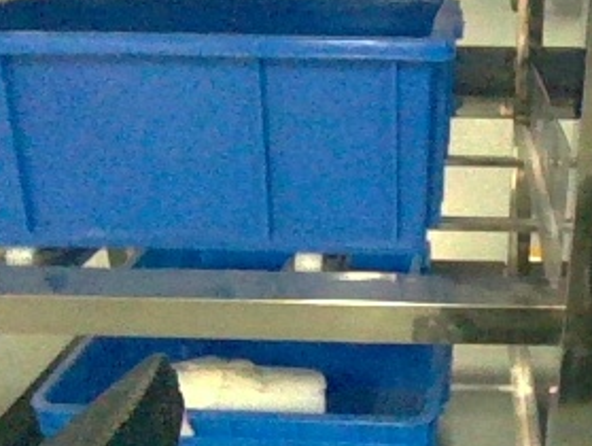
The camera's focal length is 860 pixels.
**Question:** Need the closer of the point at (85, 349) and the point at (102, 126) to the camera.
**Answer:** The point at (102, 126)

**Question:** Which is the more faraway one, the point at (293, 372) or the point at (37, 283)?
**Answer:** The point at (293, 372)

**Question:** Tell me how far into the scene the point at (302, 279) sits, measured from the camera.
**Answer:** 0.666 m

**Question:** Let me know the depth of the point at (113, 164).
**Answer:** 0.685 m

**Question:** The point at (302, 132) is less than 1 m from camera, true? True or false?
**Answer:** True

**Question:** Judging from the image, how far is the point at (102, 126) from the point at (293, 372)?
**Answer:** 0.386 m

